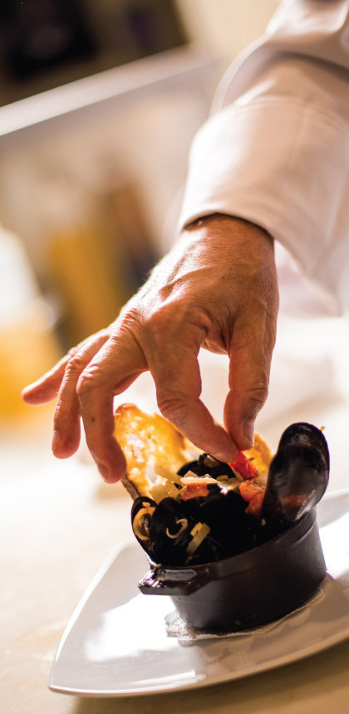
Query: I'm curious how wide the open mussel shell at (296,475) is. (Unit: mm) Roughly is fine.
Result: 35 millimeters.
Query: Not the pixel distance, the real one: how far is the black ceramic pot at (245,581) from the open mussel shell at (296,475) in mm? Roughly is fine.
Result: 70 millimeters.
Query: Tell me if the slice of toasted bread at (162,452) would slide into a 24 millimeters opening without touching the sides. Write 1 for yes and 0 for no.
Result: 0
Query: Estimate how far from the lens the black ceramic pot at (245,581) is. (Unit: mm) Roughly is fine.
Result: 634 millimeters.
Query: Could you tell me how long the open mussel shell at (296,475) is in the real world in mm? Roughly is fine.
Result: 63 millimeters.
